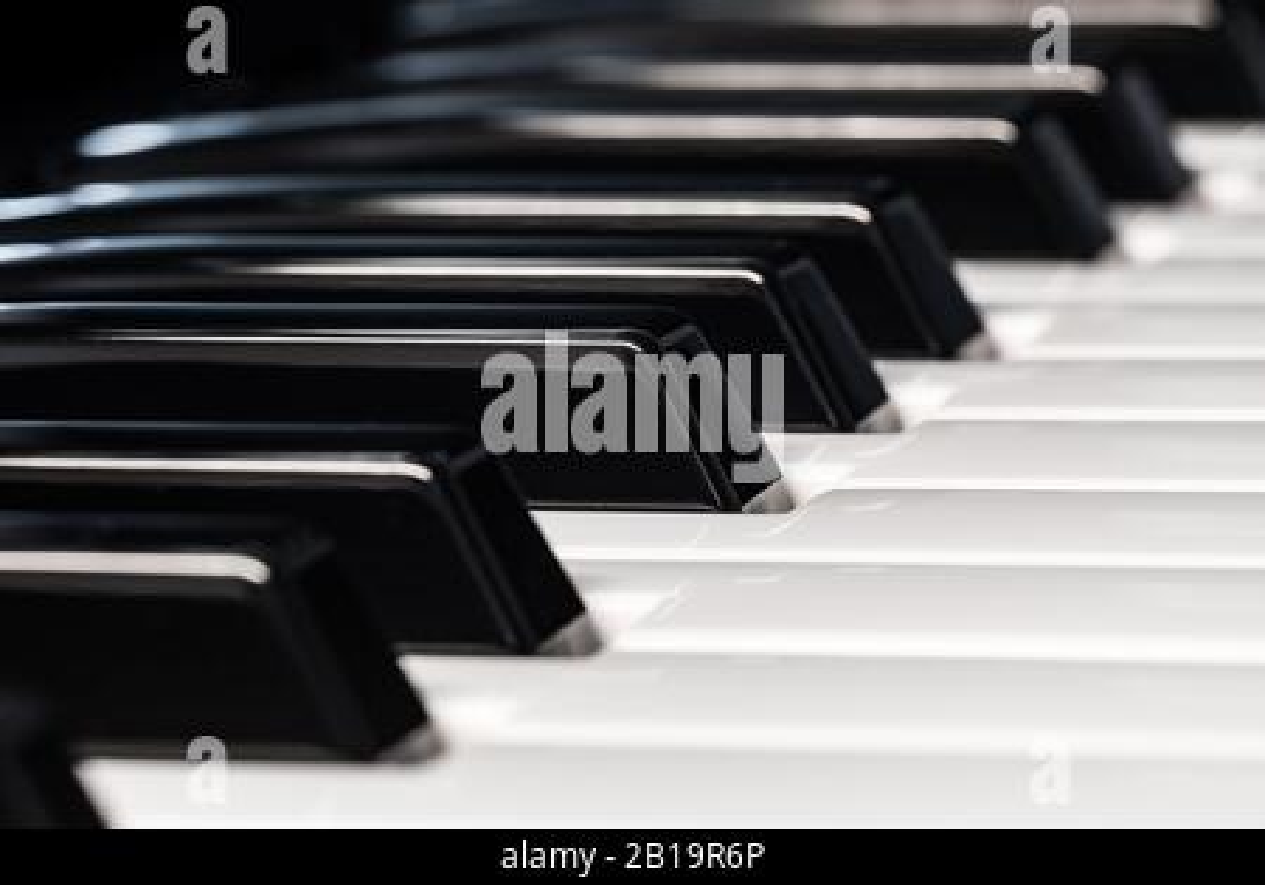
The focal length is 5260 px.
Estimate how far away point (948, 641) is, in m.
0.326
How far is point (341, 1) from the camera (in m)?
0.514
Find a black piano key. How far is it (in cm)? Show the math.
Location: (569, 136)
Edge pixels: (88, 136), (1092, 178)
Size in pixels = sqrt((1092 - 88)^2 + (178 - 136)^2) = 1005 px
True size ≈ 8.5 cm
Distance from the camera = focal length * true size / size in pixels = 5260 * 8.5 / 1005 = 44.5 cm
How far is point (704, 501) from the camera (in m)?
0.359
